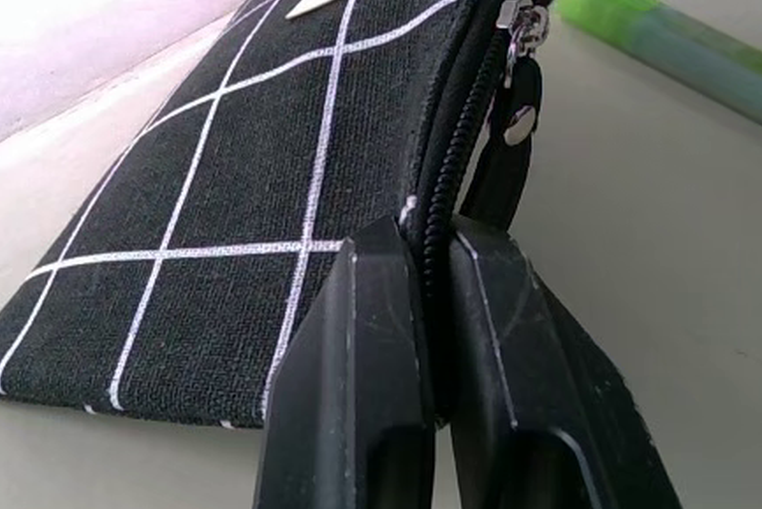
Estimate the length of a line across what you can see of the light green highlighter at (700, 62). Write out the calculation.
Physical span ~ 2.4 cm
Opposite edges: (689, 86), (717, 30)
Apparent span = sqrt((717 - 689)**2 + (86 - 30)**2) = 63 px
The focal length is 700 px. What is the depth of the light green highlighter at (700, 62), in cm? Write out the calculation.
Distance = focal length * physical span / apparent span = 700 * 2.4 / 63 = 26.7 cm
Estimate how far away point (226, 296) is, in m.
0.130
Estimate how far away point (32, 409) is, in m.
0.157
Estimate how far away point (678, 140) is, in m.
0.242
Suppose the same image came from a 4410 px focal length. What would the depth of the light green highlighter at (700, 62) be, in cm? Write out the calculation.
Distance = focal length * physical span / apparent span = 4410 * 2.4 / 63 = 168.0 cm
